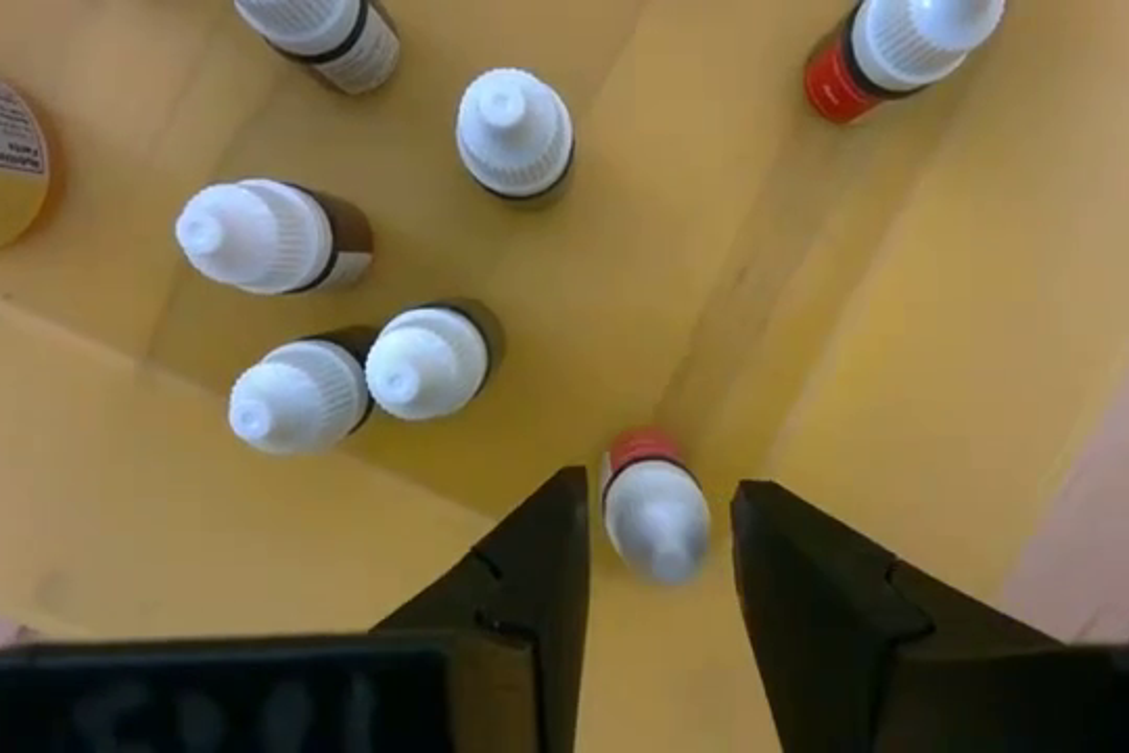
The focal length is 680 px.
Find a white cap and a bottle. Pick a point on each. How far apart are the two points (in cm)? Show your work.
White cap: pixel (515, 128), depth ≈ 9.3 cm
Bottle: pixel (274, 237), depth ≈ 9.9 cm
Offset across the image ≈ 3.9 cm
Depth offset = 9.9 − 9.3 = 0.6 cm
Distance = √(offset across the image² + depth offset²) = √(3.9² + 0.6²) = 3.9 cm
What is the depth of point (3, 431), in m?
0.141
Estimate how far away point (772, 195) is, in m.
0.141
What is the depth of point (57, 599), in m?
0.148
